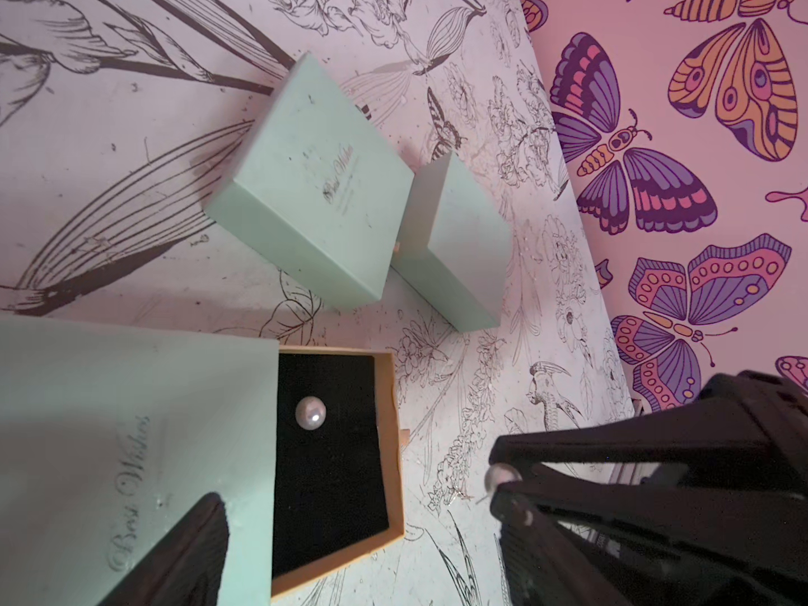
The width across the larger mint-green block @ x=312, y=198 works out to 9 cm.
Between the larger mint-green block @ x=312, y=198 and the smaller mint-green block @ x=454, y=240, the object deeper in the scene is the smaller mint-green block.
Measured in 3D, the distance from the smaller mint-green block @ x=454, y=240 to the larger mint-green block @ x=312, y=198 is 12 cm.
